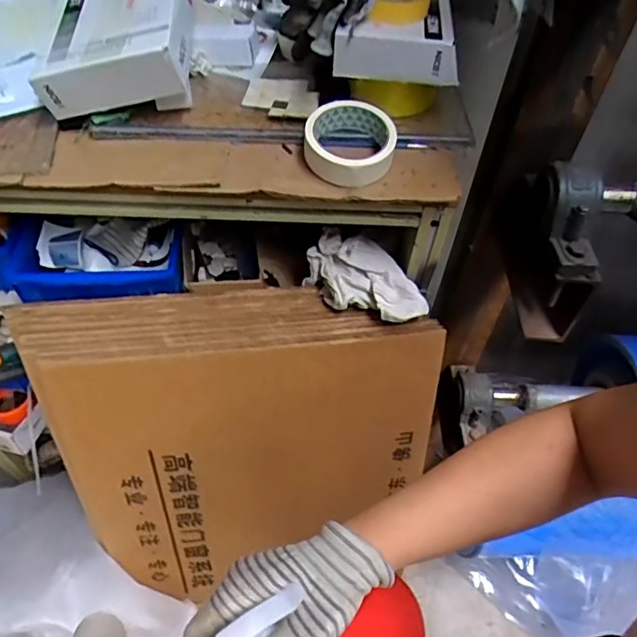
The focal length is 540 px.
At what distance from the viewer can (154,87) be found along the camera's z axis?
0.57m

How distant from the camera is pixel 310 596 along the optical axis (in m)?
0.32

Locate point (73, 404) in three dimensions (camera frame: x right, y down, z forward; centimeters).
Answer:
(-28.9, 10.2, 64.0)

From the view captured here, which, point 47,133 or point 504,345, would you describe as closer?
point 47,133

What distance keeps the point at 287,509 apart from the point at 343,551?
0.52 metres

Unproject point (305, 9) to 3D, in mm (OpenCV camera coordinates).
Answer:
(-14, -321, 564)

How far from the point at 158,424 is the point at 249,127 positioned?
37.4cm

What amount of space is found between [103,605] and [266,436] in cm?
36.1

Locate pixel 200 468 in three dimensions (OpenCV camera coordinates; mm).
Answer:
(-161, 205, 743)

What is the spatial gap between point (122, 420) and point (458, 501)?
17.55 inches

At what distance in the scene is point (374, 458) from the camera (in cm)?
78.4

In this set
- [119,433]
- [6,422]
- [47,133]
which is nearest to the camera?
[47,133]

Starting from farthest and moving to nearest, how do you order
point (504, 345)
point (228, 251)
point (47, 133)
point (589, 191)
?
point (504, 345) > point (228, 251) > point (47, 133) > point (589, 191)

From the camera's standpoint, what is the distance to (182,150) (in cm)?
58.7

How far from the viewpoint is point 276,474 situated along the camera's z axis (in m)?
0.78

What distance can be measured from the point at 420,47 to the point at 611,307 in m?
0.96

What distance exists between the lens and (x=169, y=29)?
21.53 inches

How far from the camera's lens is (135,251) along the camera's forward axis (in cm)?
71.2

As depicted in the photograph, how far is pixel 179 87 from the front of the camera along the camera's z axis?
0.57m

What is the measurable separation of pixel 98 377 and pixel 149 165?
0.813ft

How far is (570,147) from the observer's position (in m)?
0.61

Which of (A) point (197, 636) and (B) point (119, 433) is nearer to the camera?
(A) point (197, 636)
